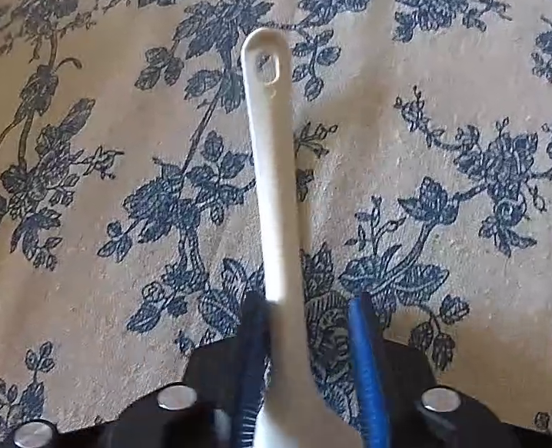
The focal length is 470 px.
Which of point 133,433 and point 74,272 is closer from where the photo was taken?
point 133,433

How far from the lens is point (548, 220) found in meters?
0.135

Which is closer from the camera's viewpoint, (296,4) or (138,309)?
(138,309)

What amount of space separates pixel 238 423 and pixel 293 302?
5.1cm

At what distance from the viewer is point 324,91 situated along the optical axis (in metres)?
0.153

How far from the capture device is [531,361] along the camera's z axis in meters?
0.121

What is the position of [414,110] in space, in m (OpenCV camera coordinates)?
(0.046, -0.037, 0.149)

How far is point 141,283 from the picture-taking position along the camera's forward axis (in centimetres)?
13.7

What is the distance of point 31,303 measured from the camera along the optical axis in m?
0.136

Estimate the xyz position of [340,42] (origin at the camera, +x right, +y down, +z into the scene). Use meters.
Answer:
(0.023, -0.065, 0.159)

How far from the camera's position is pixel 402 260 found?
0.134 meters

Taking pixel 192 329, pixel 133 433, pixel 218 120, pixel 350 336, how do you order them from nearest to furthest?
pixel 133 433 < pixel 350 336 < pixel 192 329 < pixel 218 120

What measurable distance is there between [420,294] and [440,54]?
87mm

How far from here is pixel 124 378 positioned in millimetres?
128

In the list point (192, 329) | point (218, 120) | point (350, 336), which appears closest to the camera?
point (350, 336)

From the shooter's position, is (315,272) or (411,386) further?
(315,272)

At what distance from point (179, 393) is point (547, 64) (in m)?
0.168

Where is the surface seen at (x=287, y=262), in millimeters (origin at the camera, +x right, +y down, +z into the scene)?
(3, 10, 129)

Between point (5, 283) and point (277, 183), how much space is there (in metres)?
0.096

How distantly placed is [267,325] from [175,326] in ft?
0.107

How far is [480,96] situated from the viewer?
0.149 metres

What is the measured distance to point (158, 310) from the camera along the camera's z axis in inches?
5.27

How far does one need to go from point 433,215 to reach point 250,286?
2.30 inches
